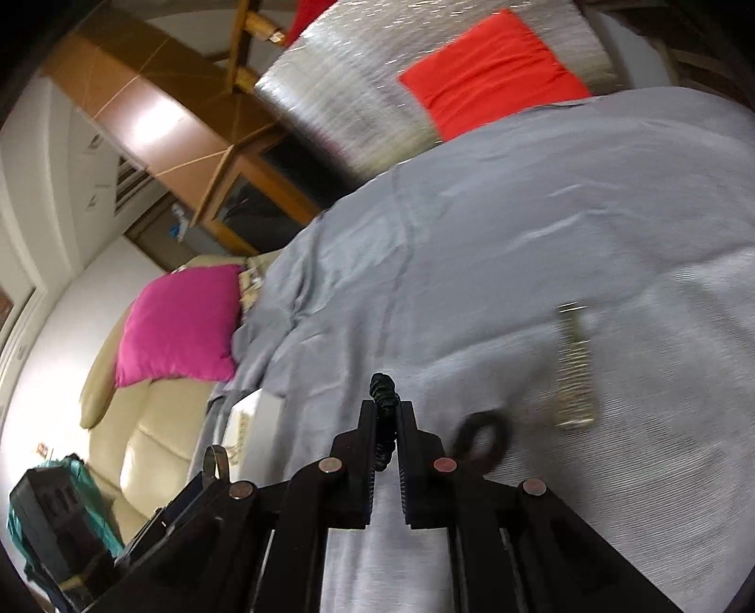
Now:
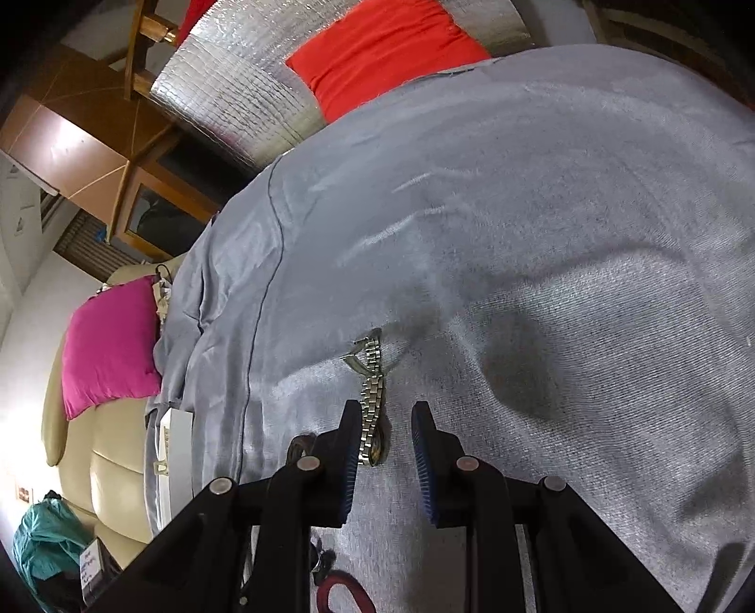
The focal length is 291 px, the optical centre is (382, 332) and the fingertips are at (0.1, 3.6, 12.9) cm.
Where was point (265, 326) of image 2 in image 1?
[403, 313]
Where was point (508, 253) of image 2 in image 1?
[671, 245]
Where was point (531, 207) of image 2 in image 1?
[676, 214]
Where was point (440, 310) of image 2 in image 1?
[633, 286]
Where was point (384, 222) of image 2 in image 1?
[548, 219]
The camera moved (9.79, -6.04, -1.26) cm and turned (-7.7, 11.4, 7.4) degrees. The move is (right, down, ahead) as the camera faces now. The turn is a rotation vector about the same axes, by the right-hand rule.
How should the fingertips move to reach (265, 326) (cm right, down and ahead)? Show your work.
Same point in image 1: (403, 313)
Lens distortion: too large to triangulate
Depth ≈ 34.8 cm
Right of the camera ≈ -14.7 cm
Down from the camera ≈ -0.8 cm
Offset = (right, down, depth) − fingertips = (-14.7, -0.8, 34.8) − (0.1, 3.6, 12.9) = (-14.8, -4.4, 21.9) cm
Would closing now pinch that exact spot? no
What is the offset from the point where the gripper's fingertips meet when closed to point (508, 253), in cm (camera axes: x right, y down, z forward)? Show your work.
Same point in image 1: (671, 245)
Lens distortion: too large to triangulate
Depth ≈ 16.9 cm
Right of the camera ≈ 8.1 cm
Down from the camera ≈ -5.1 cm
Offset = (right, down, depth) − fingertips = (8.1, -5.1, 16.9) − (0.1, 3.6, 12.9) = (8.0, -8.7, 4.0) cm
Would closing now pinch that exact spot? no
